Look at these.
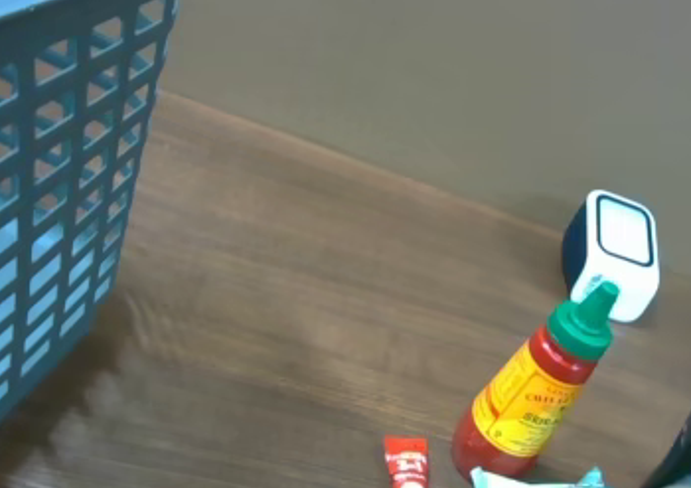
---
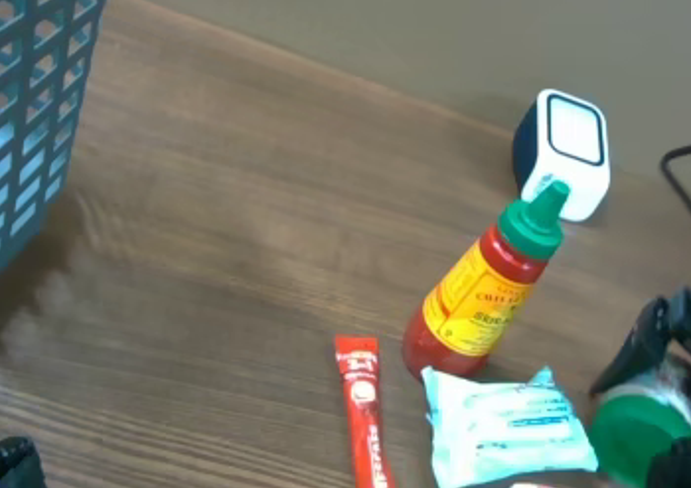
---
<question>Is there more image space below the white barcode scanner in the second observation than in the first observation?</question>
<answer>Yes.</answer>
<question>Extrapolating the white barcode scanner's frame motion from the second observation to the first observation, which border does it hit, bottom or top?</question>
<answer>Bottom.</answer>
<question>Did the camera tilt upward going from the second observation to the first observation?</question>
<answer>Yes.</answer>
